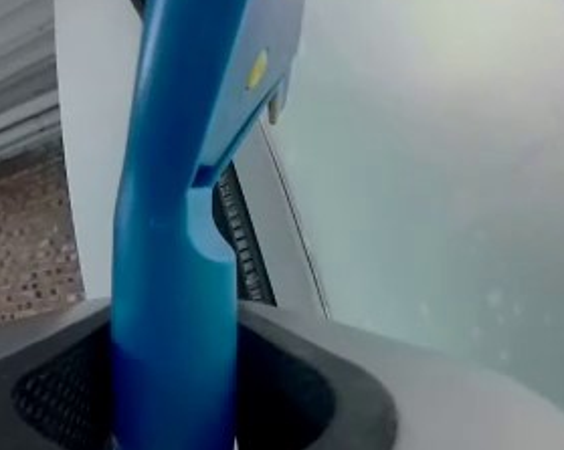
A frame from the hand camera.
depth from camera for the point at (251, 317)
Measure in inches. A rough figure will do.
4in
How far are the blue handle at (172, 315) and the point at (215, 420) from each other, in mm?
34mm
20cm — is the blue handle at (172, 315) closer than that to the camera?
Yes
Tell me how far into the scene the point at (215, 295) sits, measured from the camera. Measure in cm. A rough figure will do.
8cm
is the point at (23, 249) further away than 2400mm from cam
No
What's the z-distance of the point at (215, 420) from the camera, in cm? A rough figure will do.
8cm
